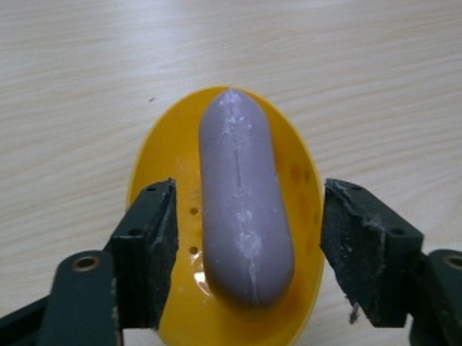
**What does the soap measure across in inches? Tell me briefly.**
In reality, the soap is 1.2 in wide.

